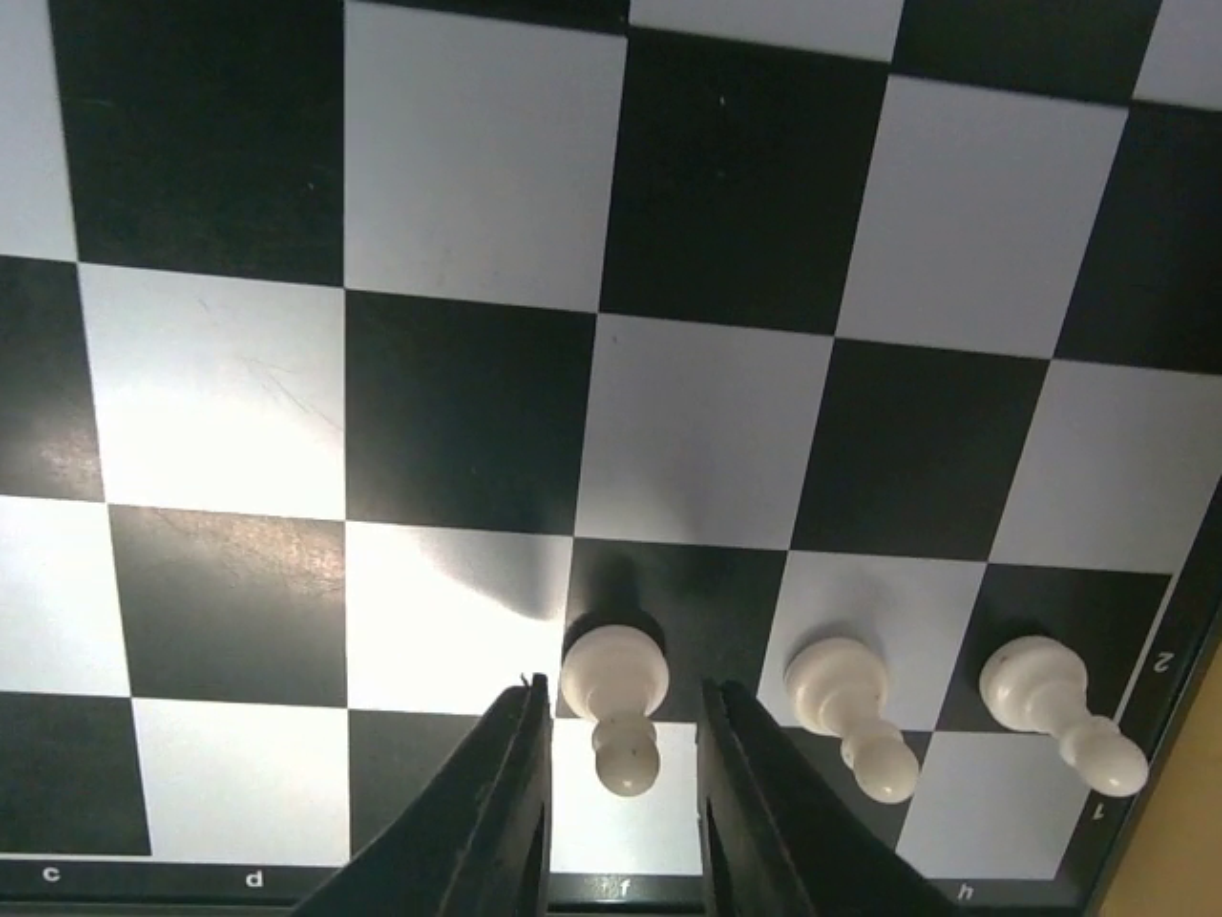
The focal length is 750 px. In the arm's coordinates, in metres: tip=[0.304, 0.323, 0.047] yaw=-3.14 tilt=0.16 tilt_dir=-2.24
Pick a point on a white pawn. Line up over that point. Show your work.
White pawn: at (1033, 682)
Going straight down, the gripper lands at: (625, 721)
Gap right in the picture ≈ 0.063 m
Gap up in the picture ≈ -0.006 m, after correcting for the viewing angle (in raw pixels, the point is above the landing spot)
Picture right, in the arm's axes = (cos(yaw), sin(yaw)) = (cos(-3.14), sin(-3.14)) = (-1.000, -0.002)
Picture up, in the arm's axes = (-sin(yaw), cos(yaw)) = (0.002, -1.000)
Move = gap right * picture right + gap up * picture up = 0.063 * (-1.000, -0.002) + (-0.006) * (0.002, -1.000) = (-0.063, 0.006) m
Goal = tip + move = (0.304, 0.323) + (-0.063, 0.006) = (0.241, 0.329) m
Distance to move = sqrt((-0.063)^2 + 0.006^2) = 0.063 m
Already lined up (within 0.02 m)? 0.063 >= 0.02, so no
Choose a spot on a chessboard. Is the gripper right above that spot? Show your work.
Chessboard: at (440, 333)
Going straight down, the gripper lands at: (625, 721)
Gap right in the picture ≈ -0.022 m
Gap up in the picture ≈ 0.047 m
Picture right, in the arm's axes = (cos(yaw), sin(yaw)) = (cos(-3.14), sin(-3.14)) = (-1.000, -0.002)
Picture up, in the arm's axes = (-sin(yaw), cos(yaw)) = (0.002, -1.000)
Move = gap right * picture right + gap up * picture up = -0.022 * (-1.000, -0.002) + 0.047 * (0.002, -1.000) = (0.022, -0.047) m
Goal = tip + move = (0.304, 0.323) + (0.022, -0.047) = (0.326, 0.276) m
Distance to move = sqrt(0.022^2 + (-0.047)^2) = 0.052 m
Lined up (within 0.02 m)? 0.052 >= 0.02, so no
